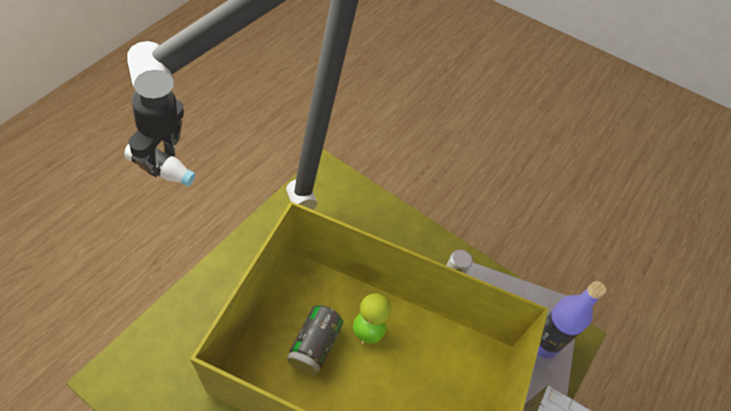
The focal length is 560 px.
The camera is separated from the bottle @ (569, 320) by 118 cm.
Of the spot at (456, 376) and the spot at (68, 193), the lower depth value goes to the spot at (456, 376).
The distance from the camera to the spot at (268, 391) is 122 cm.
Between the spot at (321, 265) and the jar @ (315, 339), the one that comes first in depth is the jar @ (315, 339).
